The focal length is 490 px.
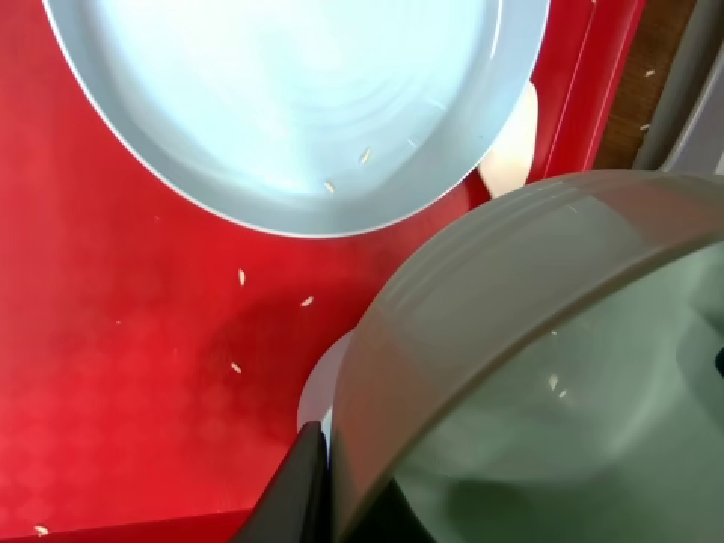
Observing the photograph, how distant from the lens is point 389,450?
0.212 feet

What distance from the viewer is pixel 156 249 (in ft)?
0.622

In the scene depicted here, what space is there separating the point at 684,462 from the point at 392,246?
13.9 centimetres

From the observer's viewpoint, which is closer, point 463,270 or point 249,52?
point 463,270

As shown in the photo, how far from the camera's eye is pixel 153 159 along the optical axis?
0.165 meters

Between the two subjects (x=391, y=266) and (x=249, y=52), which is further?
(x=391, y=266)

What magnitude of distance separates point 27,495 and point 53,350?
0.221 ft

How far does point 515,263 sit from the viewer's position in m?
0.076

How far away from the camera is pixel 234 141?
18.7cm

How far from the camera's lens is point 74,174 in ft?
0.560

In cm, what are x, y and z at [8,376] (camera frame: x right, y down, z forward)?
(-13.7, 4.1, 18.1)

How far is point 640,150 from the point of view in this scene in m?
0.281

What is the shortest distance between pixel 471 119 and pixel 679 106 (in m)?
0.135

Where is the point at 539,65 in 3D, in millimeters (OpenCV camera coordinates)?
(84, -98, 235)

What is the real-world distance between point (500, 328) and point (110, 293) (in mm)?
169

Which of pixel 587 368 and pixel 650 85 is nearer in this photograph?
pixel 587 368

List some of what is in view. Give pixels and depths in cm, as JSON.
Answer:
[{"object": "bowl wall", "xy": [579, 332], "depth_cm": 12.5}]

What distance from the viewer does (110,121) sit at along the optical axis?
0.153 metres
